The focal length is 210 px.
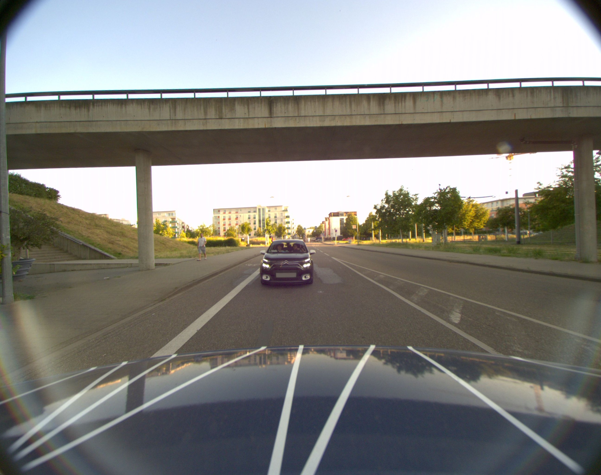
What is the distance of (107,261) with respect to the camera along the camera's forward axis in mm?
14338

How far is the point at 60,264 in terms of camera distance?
12574 mm

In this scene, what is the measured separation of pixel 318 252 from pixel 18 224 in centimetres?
1882

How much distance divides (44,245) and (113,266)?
2.73 meters

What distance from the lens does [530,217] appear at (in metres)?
27.5

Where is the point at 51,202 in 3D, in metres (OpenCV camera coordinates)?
(-23.21, -3.45, 19.59)

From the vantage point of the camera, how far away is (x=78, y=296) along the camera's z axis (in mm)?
5932

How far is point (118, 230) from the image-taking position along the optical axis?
21.8 metres

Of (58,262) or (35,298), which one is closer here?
(35,298)

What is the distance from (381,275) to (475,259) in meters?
8.12

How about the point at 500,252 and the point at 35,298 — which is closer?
the point at 35,298

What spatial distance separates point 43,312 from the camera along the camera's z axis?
4.78m

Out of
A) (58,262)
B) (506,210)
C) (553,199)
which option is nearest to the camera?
(58,262)

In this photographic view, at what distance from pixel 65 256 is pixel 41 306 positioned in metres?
12.7

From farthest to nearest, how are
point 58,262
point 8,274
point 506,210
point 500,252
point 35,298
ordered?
point 506,210, point 500,252, point 58,262, point 35,298, point 8,274

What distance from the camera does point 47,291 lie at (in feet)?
22.1

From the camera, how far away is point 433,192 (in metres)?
20.1

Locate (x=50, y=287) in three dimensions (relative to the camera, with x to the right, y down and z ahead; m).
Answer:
(-8.65, 1.65, 7.26)

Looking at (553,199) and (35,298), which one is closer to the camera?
(35,298)

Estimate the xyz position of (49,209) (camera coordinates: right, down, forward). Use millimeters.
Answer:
(-21001, -2532, 17613)

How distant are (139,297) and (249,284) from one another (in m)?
3.15

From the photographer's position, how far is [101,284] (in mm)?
7501

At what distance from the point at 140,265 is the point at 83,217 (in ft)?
48.6
